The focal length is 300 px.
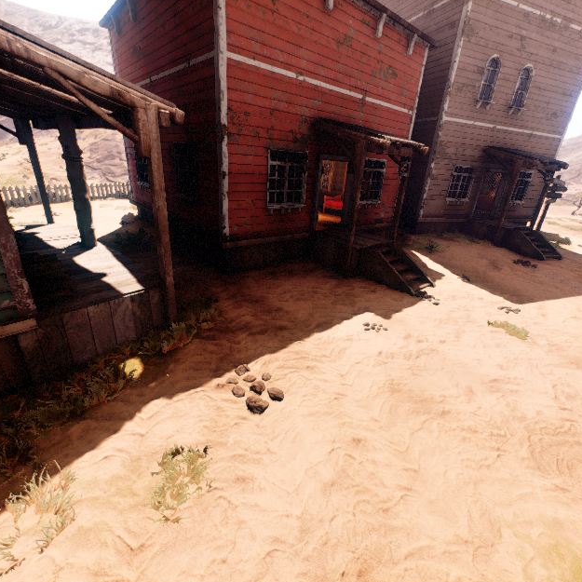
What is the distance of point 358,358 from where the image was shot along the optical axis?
5.05 m

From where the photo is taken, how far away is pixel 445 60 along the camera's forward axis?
38.0ft

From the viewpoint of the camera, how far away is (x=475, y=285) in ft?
28.8

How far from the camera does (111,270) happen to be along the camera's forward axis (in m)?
5.54

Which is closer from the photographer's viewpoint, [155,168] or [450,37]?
[155,168]

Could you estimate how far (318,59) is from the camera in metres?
7.68

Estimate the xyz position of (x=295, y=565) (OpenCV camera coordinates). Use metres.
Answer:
(0.04, 2.29, 2.48)

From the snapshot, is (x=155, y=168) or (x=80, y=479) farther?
(x=155, y=168)

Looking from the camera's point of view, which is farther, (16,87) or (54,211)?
(54,211)

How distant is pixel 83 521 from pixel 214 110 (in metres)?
7.33

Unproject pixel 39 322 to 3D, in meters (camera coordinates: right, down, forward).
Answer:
(-3.30, 0.42, 3.94)

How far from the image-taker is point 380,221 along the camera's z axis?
39.6ft

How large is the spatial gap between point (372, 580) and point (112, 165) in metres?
28.6

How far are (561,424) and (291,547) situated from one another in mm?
3883

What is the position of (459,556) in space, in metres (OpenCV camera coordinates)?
(1.48, 2.32, 2.60)

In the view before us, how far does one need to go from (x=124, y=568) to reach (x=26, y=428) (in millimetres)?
2175

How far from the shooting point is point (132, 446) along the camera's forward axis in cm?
338

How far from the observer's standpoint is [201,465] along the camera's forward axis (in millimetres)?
3126

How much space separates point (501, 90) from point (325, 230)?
10316 mm

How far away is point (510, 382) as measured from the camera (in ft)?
15.6

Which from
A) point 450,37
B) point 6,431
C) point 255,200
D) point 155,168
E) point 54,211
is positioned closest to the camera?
point 6,431

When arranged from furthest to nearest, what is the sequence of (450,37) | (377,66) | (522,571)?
1. (450,37)
2. (377,66)
3. (522,571)

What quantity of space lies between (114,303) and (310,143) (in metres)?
6.67
